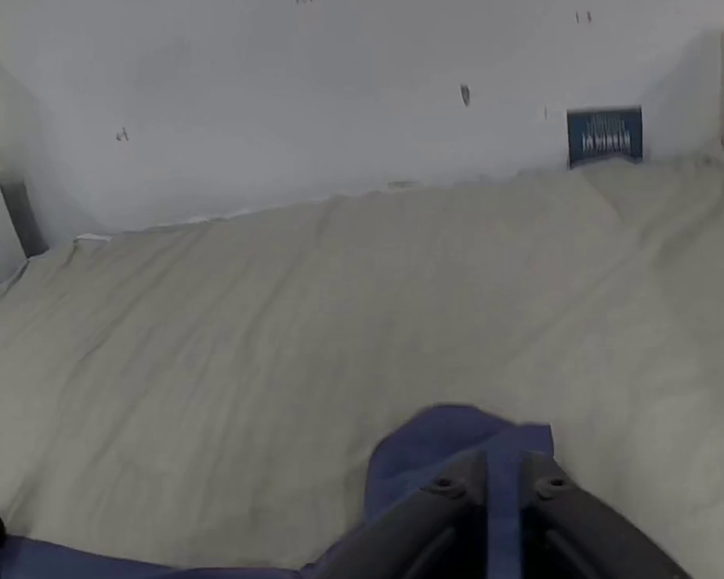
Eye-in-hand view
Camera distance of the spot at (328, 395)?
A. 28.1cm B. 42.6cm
B
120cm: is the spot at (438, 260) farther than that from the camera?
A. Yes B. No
B
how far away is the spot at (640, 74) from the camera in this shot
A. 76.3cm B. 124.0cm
A
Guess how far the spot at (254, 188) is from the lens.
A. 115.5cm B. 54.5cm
A
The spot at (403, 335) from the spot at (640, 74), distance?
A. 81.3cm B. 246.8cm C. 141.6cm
A
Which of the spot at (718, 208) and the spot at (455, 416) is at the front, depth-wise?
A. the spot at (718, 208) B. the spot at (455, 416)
B
